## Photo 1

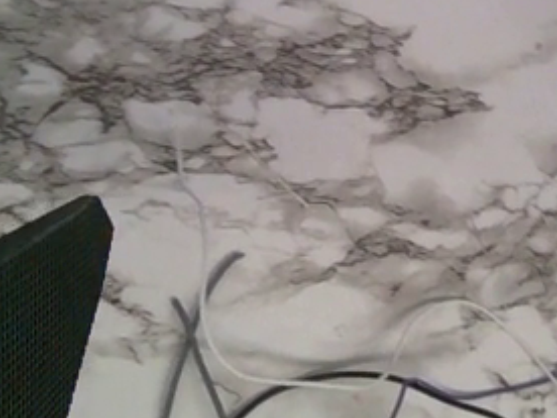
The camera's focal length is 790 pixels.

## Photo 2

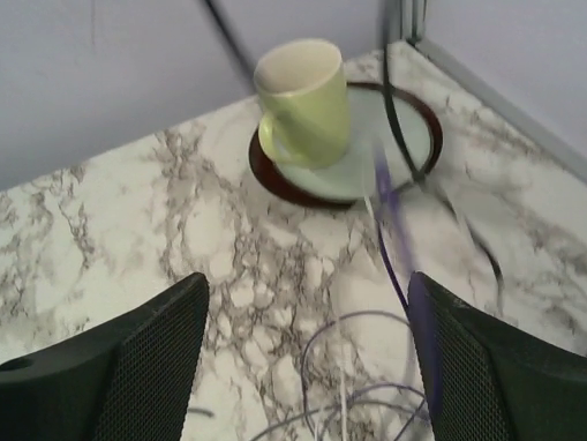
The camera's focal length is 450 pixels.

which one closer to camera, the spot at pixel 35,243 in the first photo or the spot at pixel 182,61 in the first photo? spot at pixel 35,243 in the first photo
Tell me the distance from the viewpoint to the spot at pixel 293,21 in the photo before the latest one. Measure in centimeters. 38.1
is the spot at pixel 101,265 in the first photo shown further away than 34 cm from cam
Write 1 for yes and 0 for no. 0
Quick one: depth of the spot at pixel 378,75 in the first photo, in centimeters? 38.7
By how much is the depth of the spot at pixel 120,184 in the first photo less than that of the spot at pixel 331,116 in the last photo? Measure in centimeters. 7.9
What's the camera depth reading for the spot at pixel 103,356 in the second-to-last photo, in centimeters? 31.3
